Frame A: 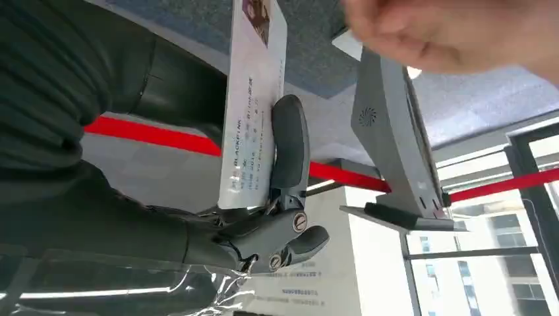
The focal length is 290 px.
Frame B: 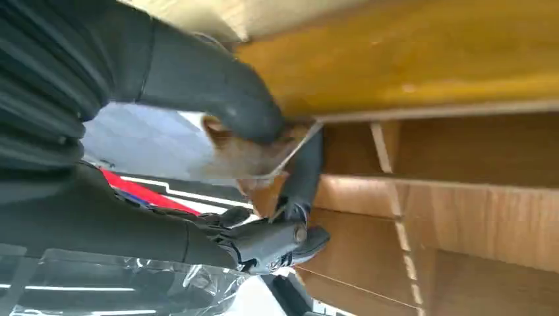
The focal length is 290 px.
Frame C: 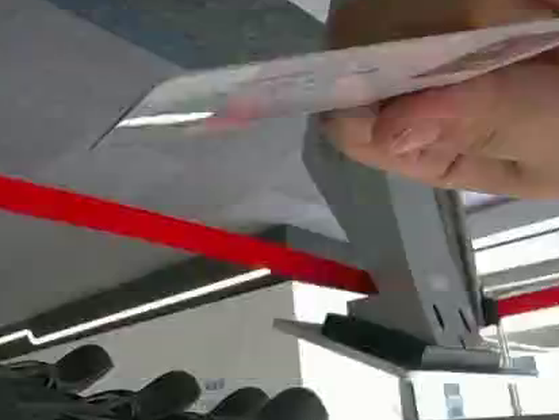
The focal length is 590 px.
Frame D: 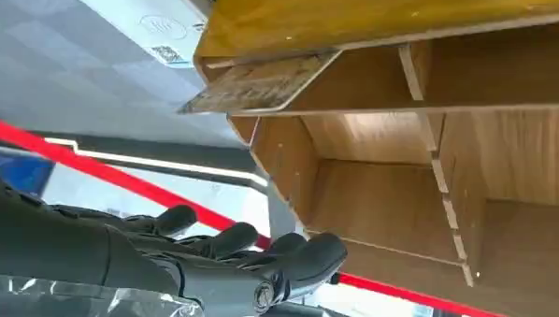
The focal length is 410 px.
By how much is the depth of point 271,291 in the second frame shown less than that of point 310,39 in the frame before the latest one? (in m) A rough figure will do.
0.7 m
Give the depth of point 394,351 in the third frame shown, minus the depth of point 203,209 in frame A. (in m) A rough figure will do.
-4.6 m
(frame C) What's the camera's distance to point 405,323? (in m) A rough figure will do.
1.2 m
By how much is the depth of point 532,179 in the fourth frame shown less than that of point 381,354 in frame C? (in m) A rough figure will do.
0.9 m
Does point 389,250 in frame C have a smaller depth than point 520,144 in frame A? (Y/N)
Y
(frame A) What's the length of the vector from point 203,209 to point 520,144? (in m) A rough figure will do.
5.0 m
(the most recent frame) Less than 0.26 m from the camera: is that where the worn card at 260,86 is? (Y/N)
Y
